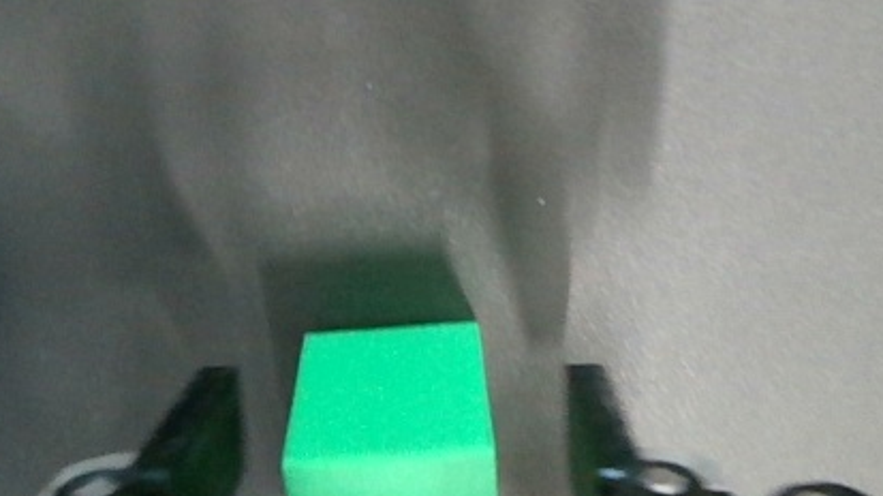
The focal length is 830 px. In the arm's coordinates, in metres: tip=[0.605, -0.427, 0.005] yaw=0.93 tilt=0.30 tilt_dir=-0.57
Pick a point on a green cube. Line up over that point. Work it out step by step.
Green cube: at (392, 462)
Where the gripper would land: (403, 440)
Offset right in the picture ≈ 0.001 m
Offset up in the picture ≈ 0.024 m, ignoring height (the point only appears below the landing spot because of the viewpoint)
Picture right, in the arm's axes = (cos(yaw), sin(yaw)) = (cos(0.93), sin(0.93)) = (0.598, 0.802)
Picture up, in the arm's axes = (-sin(yaw), cos(yaw)) = (-0.802, 0.598)
Move = offset right × picture right + offset up × picture up = 0.001 × (0.598, 0.802) + 0.024 × (-0.802, 0.598) = (-0.019, 0.015) m
New position = tip + move = (0.605, -0.427) + (-0.019, 0.015) = (0.586, -0.412) m
Distance to move = √((-0.019)² + 0.015²) = 0.024 m
Lined up before the move (within 0.02 m)? 0.024 ≥ 0.02, so no
